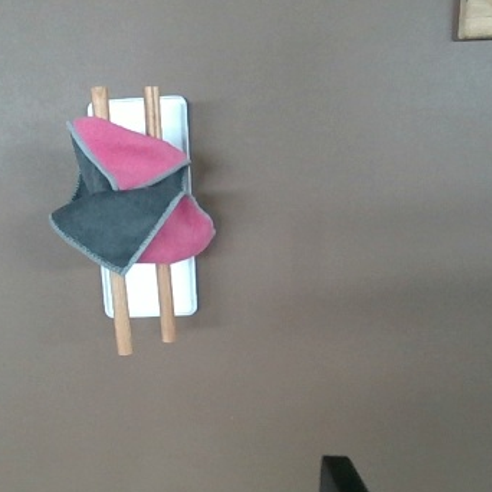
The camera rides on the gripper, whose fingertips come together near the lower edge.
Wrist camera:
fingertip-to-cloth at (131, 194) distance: 0.344 m
